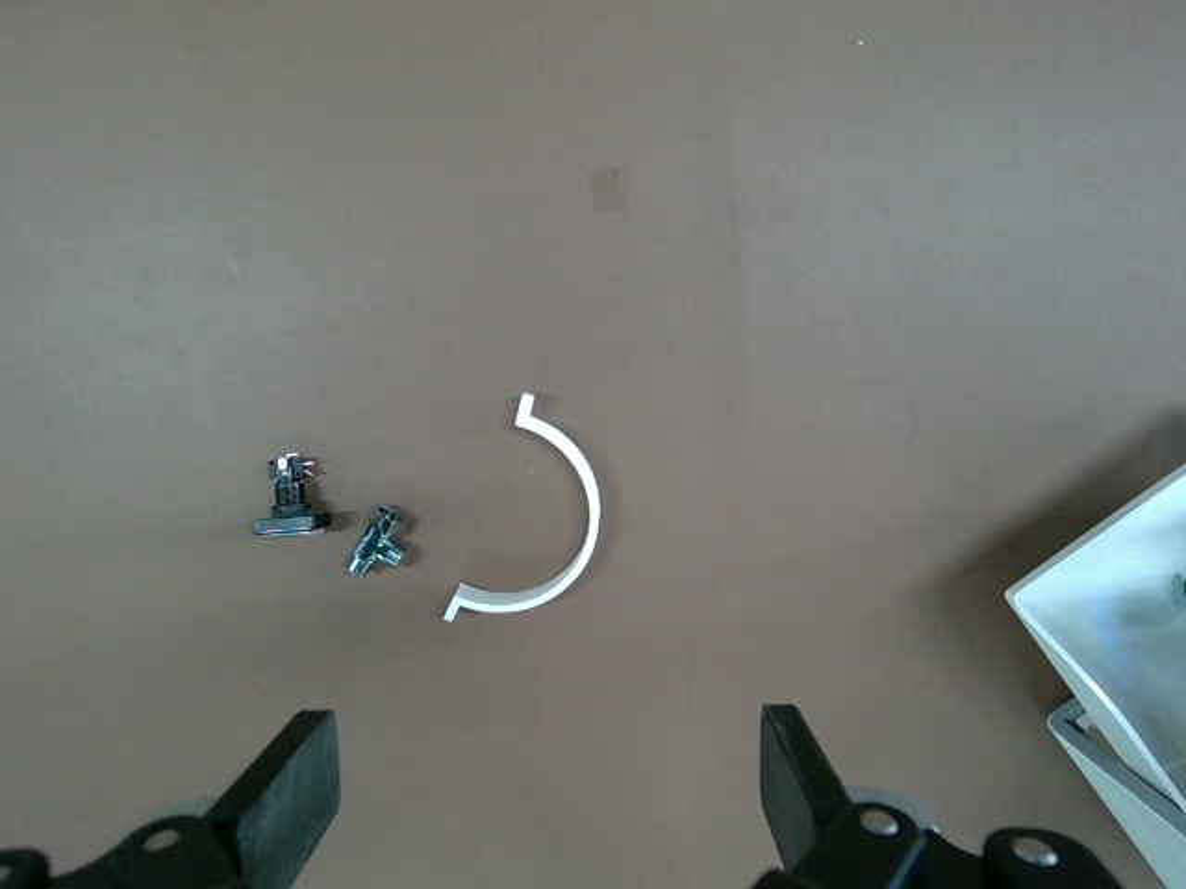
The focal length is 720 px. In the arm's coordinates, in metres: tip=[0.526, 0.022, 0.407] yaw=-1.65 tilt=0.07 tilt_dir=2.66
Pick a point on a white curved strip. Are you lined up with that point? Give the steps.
White curved strip: pixel (471, 597)
Spot straight below the gripper: (601, 449)
Error right in the picture ≈ -0.107 m
Error up in the picture ≈ -0.118 m
Picture right, in the arm's axes = (cos(yaw), sin(yaw)) = (cos(-1.65), sin(-1.65)) = (-0.079, -0.997)
Picture up, in the arm's axes = (-sin(yaw), cos(yaw)) = (0.997, -0.079)
Move = error right · picture right + error up · picture up = -0.107 · (-0.079, -0.997) + (-0.118) · (0.997, -0.079) = (-0.109, 0.116) m
New position = tip + move = (0.526, 0.022) + (-0.109, 0.116) = (0.417, 0.138) m
Distance to move = √((-0.109)² + 0.116²) = 0.159 m
Lined up (within 0.02 m)? 0.159 ≥ 0.02, so no
